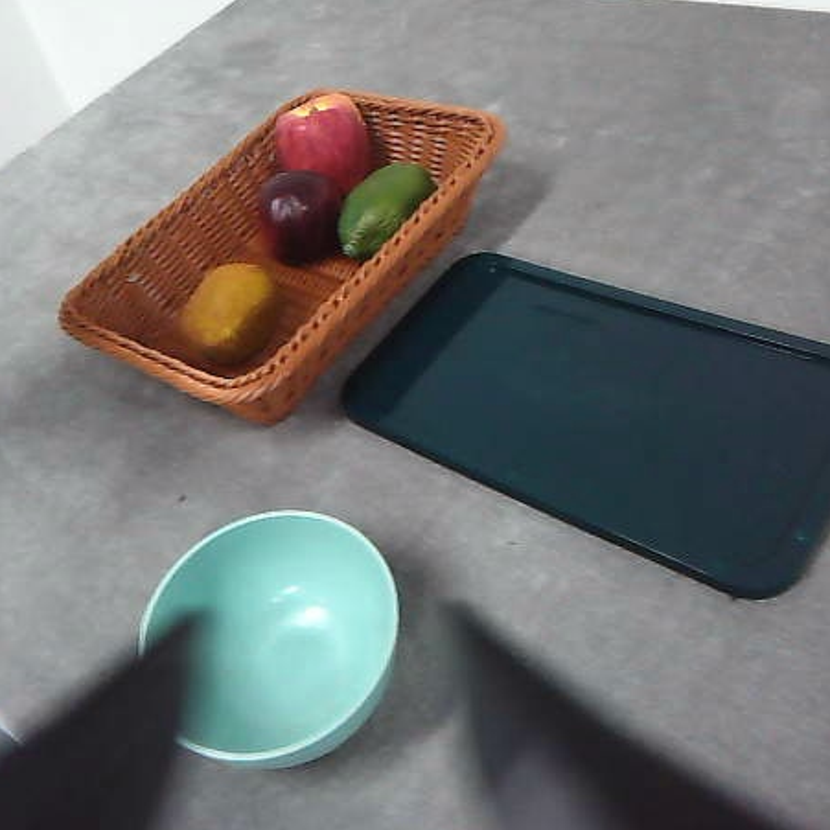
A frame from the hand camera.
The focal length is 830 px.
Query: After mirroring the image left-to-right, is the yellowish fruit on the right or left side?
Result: right
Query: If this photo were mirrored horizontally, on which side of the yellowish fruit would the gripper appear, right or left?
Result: left
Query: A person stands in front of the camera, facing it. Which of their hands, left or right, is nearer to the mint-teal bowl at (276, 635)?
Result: right
